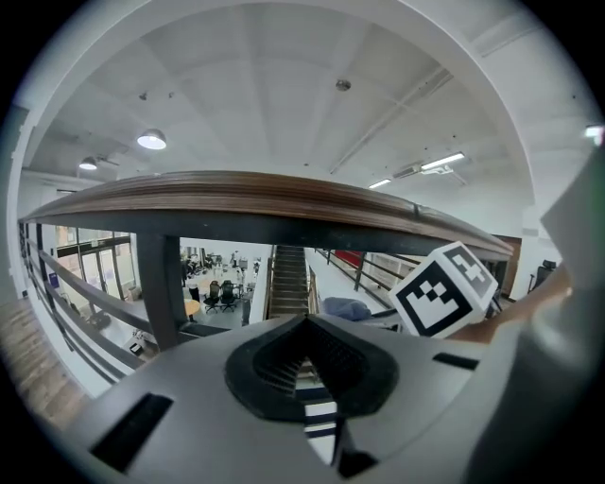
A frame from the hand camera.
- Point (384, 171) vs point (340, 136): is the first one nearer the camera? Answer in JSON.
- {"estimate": false}
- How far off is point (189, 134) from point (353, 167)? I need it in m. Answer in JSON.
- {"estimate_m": 6.13}
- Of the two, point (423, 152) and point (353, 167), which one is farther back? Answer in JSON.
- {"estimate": "point (353, 167)"}
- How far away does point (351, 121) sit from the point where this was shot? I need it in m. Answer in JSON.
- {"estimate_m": 2.92}
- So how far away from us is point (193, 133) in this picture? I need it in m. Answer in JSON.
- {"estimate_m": 3.15}
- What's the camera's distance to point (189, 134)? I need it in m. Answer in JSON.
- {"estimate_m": 3.14}
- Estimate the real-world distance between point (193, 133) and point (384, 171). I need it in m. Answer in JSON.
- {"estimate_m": 7.08}
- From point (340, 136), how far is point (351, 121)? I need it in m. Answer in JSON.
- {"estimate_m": 0.75}
